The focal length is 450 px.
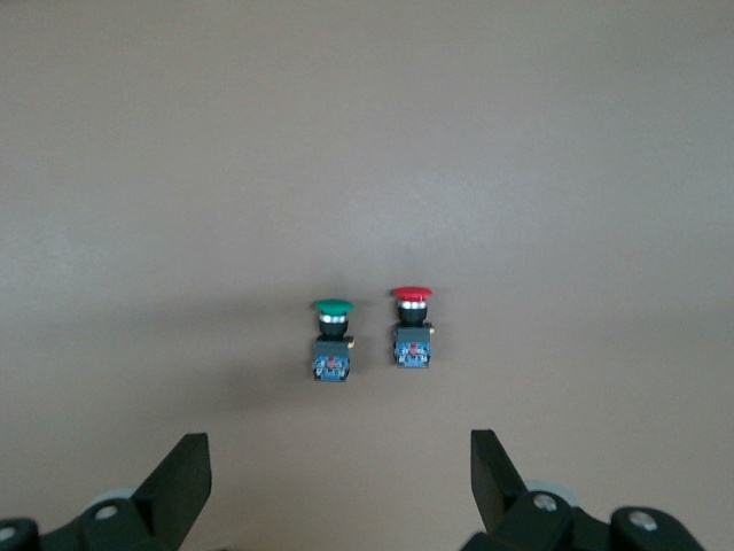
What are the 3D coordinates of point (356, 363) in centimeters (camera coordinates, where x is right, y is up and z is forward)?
(-1.4, -9.1, 46.9)

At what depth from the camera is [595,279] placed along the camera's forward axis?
0.46 meters

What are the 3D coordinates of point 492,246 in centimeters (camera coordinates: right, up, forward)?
(12.8, 3.2, 46.2)

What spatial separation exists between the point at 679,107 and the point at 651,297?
0.20m

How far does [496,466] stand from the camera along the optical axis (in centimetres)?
12.2

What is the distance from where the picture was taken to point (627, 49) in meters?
0.45

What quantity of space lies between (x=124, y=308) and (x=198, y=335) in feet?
0.27

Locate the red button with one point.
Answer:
(413,328)

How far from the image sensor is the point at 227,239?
45.9cm

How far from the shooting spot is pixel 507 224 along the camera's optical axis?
46.1cm

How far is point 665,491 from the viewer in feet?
1.57

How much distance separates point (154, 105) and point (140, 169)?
0.07m

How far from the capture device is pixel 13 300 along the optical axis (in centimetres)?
46.1

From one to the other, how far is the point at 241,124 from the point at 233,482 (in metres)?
0.38

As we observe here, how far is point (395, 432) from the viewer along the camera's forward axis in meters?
0.47
